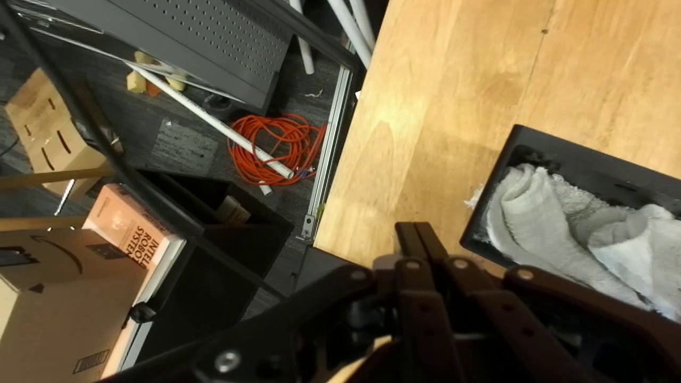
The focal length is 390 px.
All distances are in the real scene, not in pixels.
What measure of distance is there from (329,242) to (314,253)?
0.018 metres

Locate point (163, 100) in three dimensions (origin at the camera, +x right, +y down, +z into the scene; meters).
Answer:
(-0.736, -0.382, 1.605)

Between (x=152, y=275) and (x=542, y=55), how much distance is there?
87.9 cm

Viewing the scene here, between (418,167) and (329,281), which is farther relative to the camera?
(418,167)

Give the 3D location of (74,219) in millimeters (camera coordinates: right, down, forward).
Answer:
(-776, 75, 1135)

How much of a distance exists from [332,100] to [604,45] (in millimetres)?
1055

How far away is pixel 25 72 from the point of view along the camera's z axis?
1838 millimetres

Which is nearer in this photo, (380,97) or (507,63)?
(507,63)

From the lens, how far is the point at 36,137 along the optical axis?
1.577 m

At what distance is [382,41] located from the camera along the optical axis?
0.394 meters

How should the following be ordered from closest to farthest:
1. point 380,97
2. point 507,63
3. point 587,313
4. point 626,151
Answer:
point 587,313 < point 626,151 < point 507,63 < point 380,97

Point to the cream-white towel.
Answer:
[542, 223]

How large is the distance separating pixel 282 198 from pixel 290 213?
2.37 inches

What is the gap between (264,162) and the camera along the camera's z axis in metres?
1.353

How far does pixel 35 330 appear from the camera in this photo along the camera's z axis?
2.280 ft

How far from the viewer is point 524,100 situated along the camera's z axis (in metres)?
0.346

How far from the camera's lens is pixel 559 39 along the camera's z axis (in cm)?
34.0

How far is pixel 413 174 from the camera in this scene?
14.73 inches
